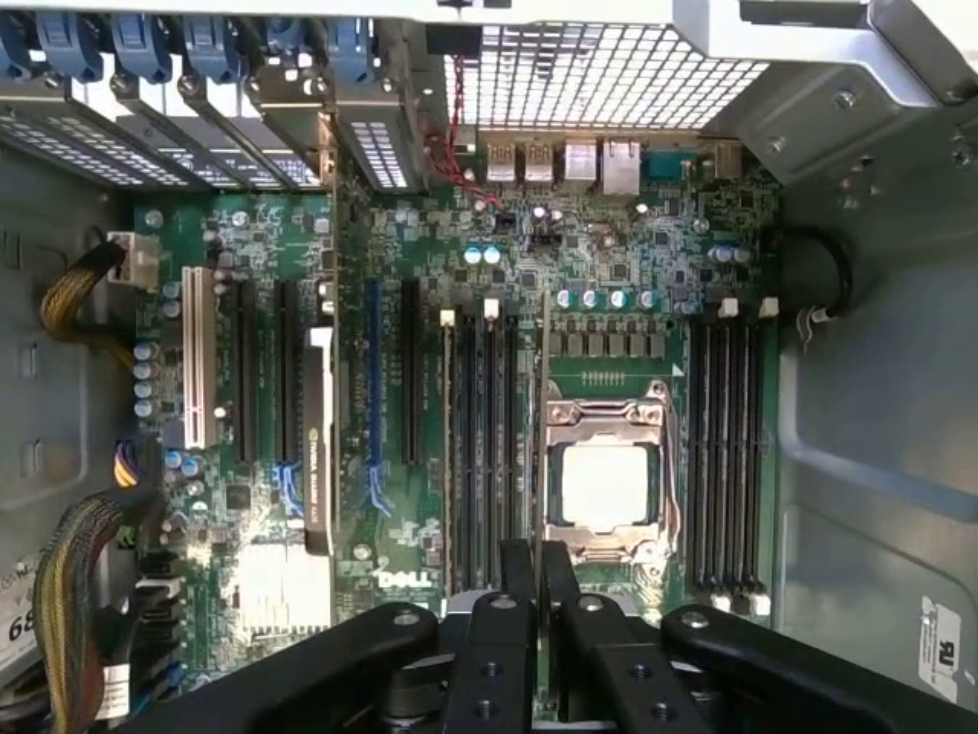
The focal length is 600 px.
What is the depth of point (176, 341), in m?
0.29
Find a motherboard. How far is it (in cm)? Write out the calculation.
Pixel: (388, 386)
Edge pixels: (154, 436), (776, 409)
Size in pixels = sqrt((776 - 154)**2 + (436 - 409)**2) = 623 px
Physical size ~ 31.1 cm
Depth = focal length * physical size / size in pixels = 600 * 31.1 / 623 = 30.0 cm
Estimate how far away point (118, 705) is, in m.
0.25
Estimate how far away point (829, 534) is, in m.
0.27
